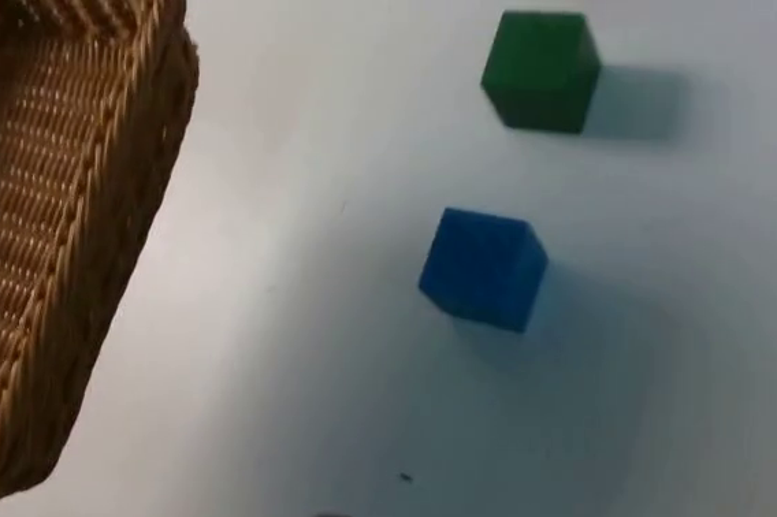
**Question:** Determine the physical width of the blue cube at (486, 266). Measure in metres. A rough figure will do. Answer in JSON.
**Answer:** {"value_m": 0.07}

**Question:** Need depth of the basket at (73, 92) from the camera. Measure in metres. A rough figure will do. Answer in JSON.
**Answer:** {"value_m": 0.42}

**Question:** Give me the depth of the green cube at (543, 64). Measure in metres. A rough figure will do. Answer in JSON.
**Answer:** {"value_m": 0.47}

